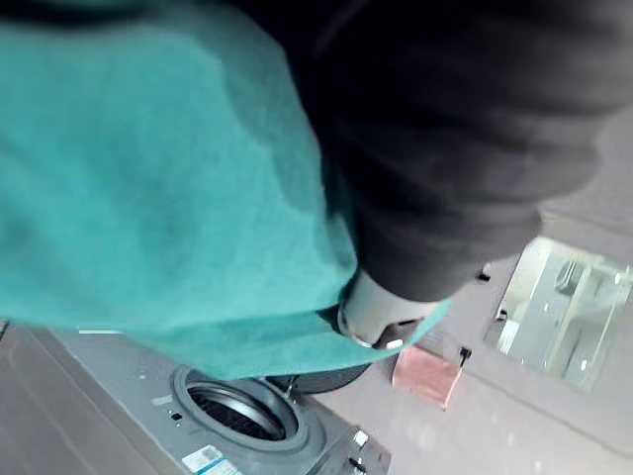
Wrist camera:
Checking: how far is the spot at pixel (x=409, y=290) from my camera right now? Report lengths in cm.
~7.5 centimetres
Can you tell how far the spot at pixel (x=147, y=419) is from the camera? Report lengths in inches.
~16.9 inches
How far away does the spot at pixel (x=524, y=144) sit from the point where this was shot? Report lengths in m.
~0.054 metres
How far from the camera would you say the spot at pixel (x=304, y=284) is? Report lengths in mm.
~79 millimetres
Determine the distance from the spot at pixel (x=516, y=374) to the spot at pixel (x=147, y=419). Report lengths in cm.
~131.5 centimetres
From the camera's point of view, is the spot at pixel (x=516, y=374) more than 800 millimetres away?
Yes
